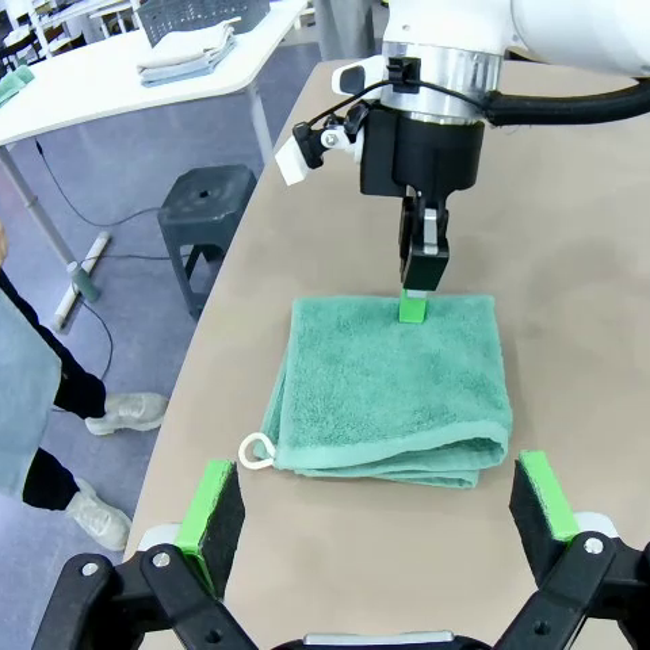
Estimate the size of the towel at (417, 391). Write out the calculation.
True size ~ 19.5 cm
Endpoints: (274, 391), (505, 391)
Size in the image = 505 - 274 = 231 px
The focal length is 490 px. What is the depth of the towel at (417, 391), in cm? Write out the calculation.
Depth = focal length * true size / size in the image = 490 * 19.5 / 231 = 41.4 cm
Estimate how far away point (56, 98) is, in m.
0.960
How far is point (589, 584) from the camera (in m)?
0.077
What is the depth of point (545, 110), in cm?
28.7
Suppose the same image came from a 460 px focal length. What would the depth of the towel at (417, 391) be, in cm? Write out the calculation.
Depth = focal length * true size / size in the image = 460 * 19.5 / 231 = 38.8 cm
